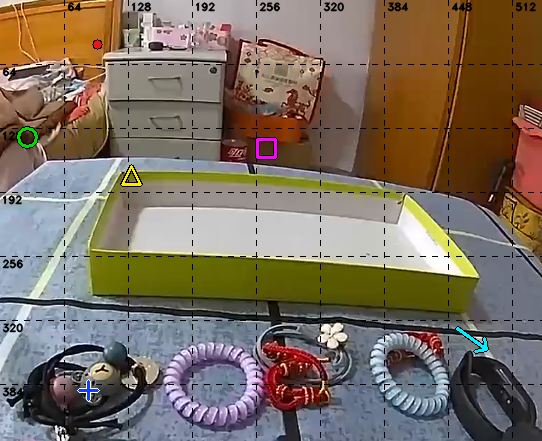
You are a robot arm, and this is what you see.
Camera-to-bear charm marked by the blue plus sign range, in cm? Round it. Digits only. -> 18
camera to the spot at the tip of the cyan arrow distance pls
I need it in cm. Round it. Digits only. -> 27
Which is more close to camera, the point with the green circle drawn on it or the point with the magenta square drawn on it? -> point with the green circle drawn on it
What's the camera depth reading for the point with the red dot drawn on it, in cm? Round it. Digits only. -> 159
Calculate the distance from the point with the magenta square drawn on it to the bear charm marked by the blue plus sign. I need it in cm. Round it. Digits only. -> 159
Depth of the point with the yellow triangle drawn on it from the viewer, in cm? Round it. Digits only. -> 38
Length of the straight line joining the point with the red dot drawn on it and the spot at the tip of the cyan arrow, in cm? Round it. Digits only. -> 176
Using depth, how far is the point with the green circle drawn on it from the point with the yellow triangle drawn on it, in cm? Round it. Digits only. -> 69
